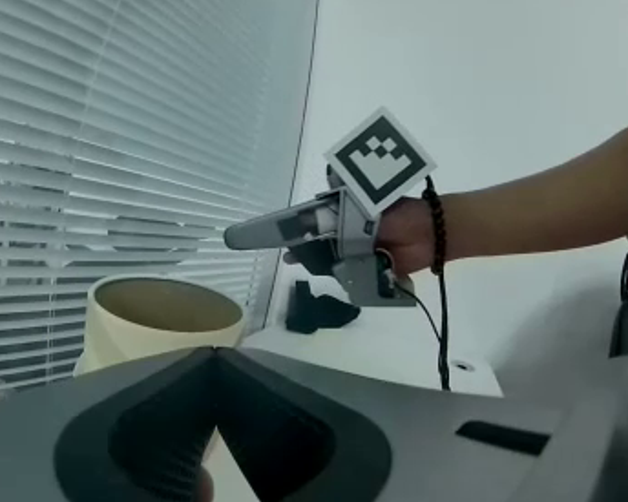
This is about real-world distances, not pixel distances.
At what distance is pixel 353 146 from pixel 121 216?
319 mm

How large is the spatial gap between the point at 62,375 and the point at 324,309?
713 millimetres

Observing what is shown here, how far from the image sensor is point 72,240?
0.258 m

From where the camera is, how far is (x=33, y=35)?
136mm

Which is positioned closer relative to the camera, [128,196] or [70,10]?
[70,10]

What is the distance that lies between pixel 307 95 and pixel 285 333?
2.233ft

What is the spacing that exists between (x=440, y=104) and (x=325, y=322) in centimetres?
75.0

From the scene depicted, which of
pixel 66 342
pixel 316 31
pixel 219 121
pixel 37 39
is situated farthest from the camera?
pixel 316 31

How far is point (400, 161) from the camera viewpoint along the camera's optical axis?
8.45 inches

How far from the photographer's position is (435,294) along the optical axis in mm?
876

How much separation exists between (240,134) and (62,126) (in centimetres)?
35.5

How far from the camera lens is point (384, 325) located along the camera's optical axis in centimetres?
93.4

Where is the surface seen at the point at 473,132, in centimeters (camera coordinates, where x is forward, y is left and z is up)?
(79.8, -50.8, 33.9)

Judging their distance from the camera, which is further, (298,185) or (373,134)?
(298,185)

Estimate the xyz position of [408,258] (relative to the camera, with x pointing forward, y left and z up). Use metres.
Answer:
(0.263, -0.086, -0.007)

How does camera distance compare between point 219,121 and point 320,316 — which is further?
point 320,316

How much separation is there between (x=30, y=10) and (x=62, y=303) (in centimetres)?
37.4

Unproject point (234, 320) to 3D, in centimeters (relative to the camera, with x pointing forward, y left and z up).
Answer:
(34.5, 9.9, -9.2)

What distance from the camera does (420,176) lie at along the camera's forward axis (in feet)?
0.705

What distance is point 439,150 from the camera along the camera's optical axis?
808 millimetres

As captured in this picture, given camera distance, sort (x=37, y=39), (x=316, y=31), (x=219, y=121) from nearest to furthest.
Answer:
(x=37, y=39)
(x=219, y=121)
(x=316, y=31)

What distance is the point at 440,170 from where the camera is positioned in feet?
2.666

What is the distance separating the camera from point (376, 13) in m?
0.778
